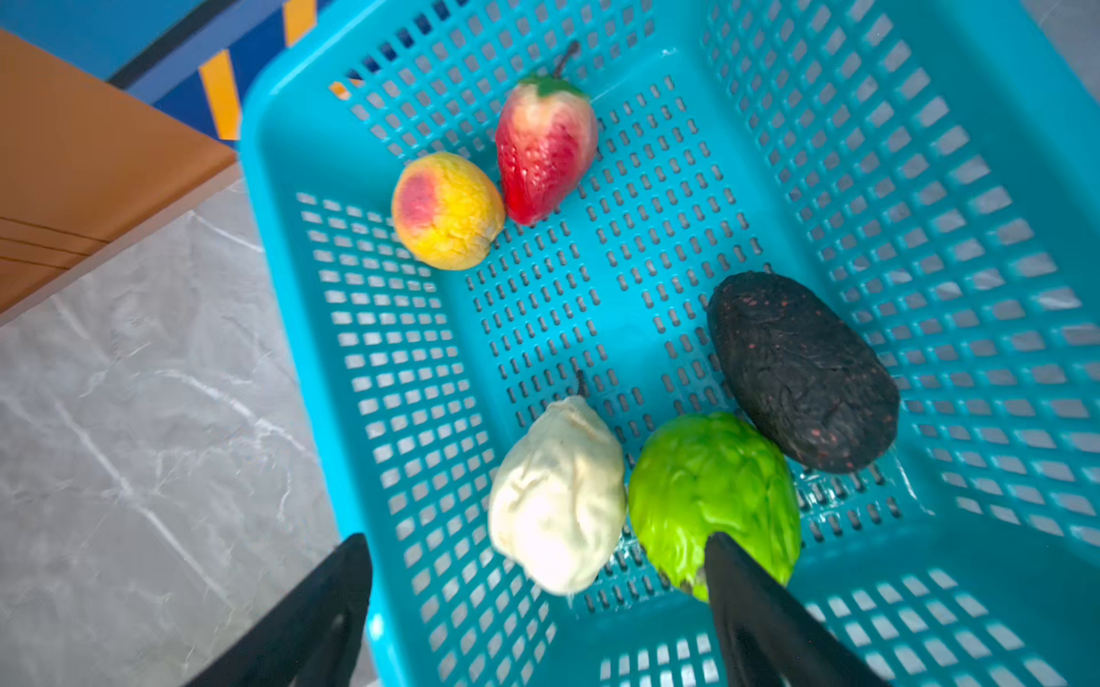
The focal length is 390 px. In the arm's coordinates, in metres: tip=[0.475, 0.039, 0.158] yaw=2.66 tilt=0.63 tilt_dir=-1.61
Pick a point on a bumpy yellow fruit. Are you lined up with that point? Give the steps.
Bumpy yellow fruit: at (448, 206)
Where the gripper would land if lowered vertically: (596, 476)
Offset right in the image: about -0.079 m
Offset up in the image: about 0.128 m
Image right, in the arm's axes = (cos(yaw), sin(yaw)) = (cos(2.66), sin(2.66)) = (-0.886, 0.463)
Image up, in the arm's axes = (-sin(yaw), cos(yaw)) = (-0.463, -0.886)
Move = offset right * image right + offset up * image up = -0.079 * (-0.886, 0.463) + 0.128 * (-0.463, -0.886) = (0.011, -0.150) m
New position = tip + move = (0.475, 0.039) + (0.011, -0.150) = (0.486, -0.111) m
Distance to move = sqrt(0.011^2 + (-0.150)^2) = 0.150 m
Lined up (within 0.02 m)? 0.150 >= 0.02, so no
